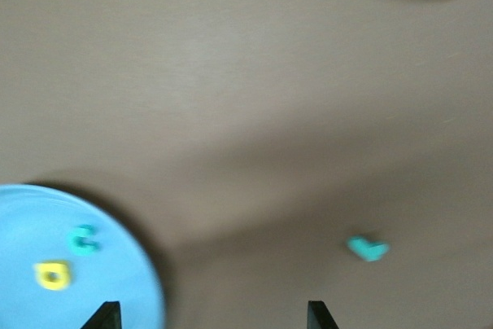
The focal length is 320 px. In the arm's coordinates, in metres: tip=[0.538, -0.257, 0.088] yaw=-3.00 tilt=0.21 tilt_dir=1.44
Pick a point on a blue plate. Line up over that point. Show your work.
Blue plate: at (23, 223)
Where the gripper would land: (229, 231)
Error right in the image ≈ -0.167 m
Error up in the image ≈ 0.009 m
Image right, in the arm's axes = (cos(yaw), sin(yaw)) = (cos(-3.00), sin(-3.00)) = (-0.990, -0.141)
Image up, in the arm's axes = (-sin(yaw), cos(yaw)) = (0.141, -0.990)
Move = error right × image right + error up × image up = -0.167 × (-0.990, -0.141) + 0.009 × (0.141, -0.990) = (0.167, 0.015) m
Goal = tip + move = (0.538, -0.257) + (0.167, 0.015) = (0.705, -0.242) m
Length of the move = √(0.167² + 0.015²) = 0.168 m
Lined up already (within 0.02 m)? 0.168 ≥ 0.02, so no
